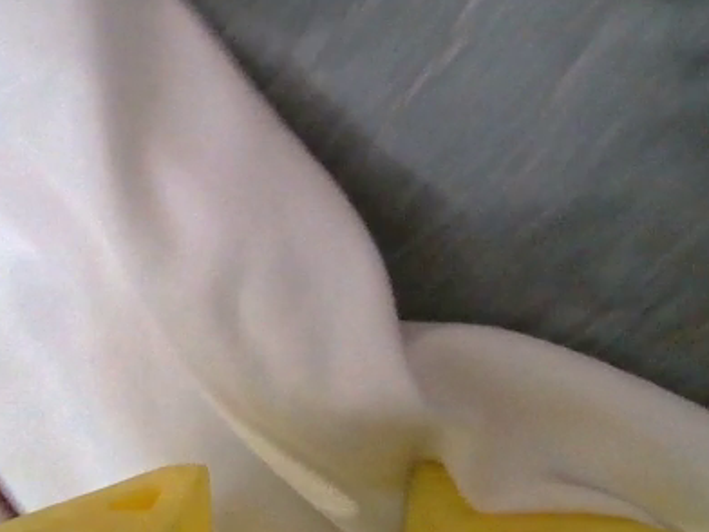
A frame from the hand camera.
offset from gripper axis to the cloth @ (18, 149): 0.044 meters to the left and 0.037 meters up.
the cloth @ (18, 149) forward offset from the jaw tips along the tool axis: 0.032 meters.
